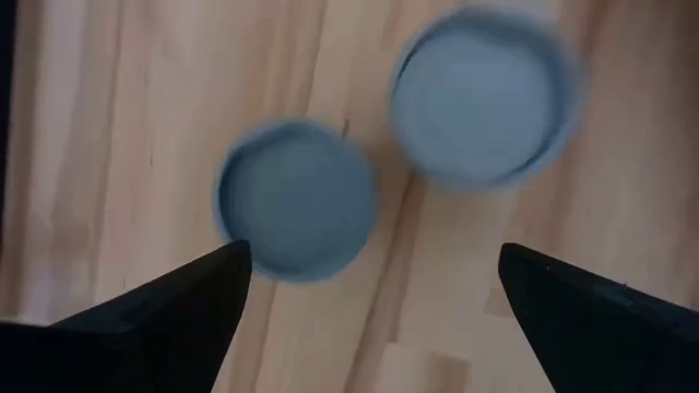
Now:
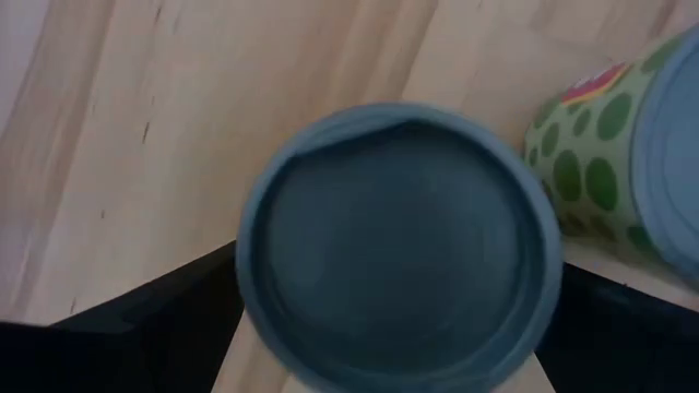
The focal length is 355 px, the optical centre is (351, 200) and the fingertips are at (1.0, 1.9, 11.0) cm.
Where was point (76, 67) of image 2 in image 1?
[100, 123]
